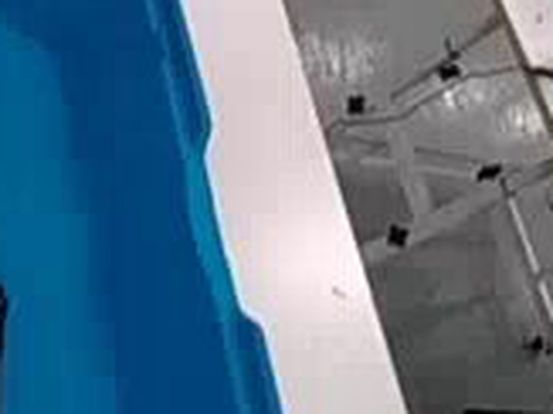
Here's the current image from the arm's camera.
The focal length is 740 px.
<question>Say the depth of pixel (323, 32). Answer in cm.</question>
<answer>I'd estimate 212.6 cm.</answer>
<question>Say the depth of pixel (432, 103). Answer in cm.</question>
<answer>I'd estimate 244.0 cm.</answer>
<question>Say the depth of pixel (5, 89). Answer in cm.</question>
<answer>I'd estimate 34.4 cm.</answer>
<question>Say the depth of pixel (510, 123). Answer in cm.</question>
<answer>I'd estimate 281.9 cm.</answer>
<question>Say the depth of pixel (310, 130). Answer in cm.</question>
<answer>I'd estimate 51.6 cm.</answer>
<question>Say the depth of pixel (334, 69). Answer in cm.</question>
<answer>I'd estimate 208.8 cm.</answer>
